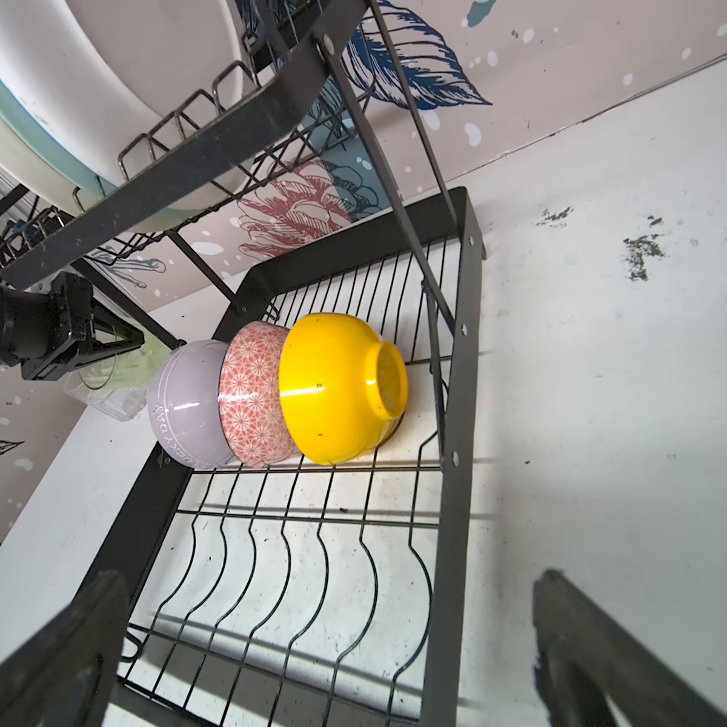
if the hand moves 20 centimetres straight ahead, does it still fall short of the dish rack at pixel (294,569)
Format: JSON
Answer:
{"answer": false}
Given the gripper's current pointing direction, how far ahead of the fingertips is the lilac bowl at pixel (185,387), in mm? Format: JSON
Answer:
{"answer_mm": 233}
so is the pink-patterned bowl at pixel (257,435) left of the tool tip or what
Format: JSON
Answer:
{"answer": true}
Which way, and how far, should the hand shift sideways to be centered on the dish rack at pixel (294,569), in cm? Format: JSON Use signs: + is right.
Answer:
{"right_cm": -2.5}
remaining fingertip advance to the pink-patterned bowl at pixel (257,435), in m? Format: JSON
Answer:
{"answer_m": 0.183}
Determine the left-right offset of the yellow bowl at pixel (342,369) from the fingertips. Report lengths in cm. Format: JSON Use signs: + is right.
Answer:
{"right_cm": 1.0}
